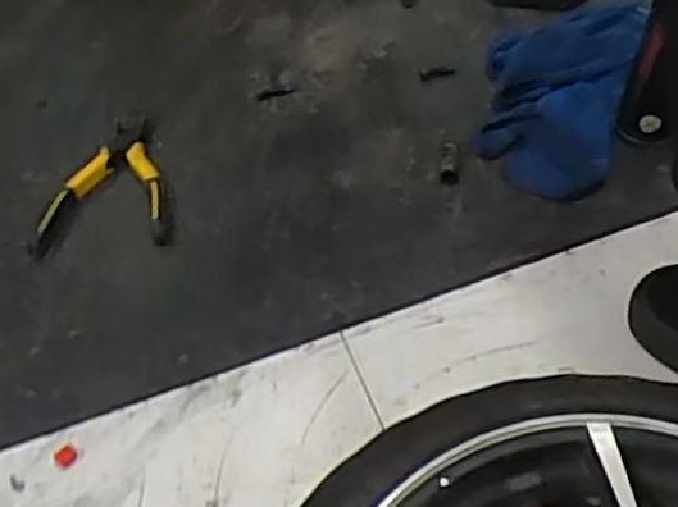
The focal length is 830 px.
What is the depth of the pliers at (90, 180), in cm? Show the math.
Opposite edges: (36, 225), (173, 225)
Physical span across the line of sight: about 13.0 cm
Span in pixels = 173 - 36 = 137 px
Depth = focal length * physical span / span in pixels = 830 * 13.0 / 137 = 78.8 cm
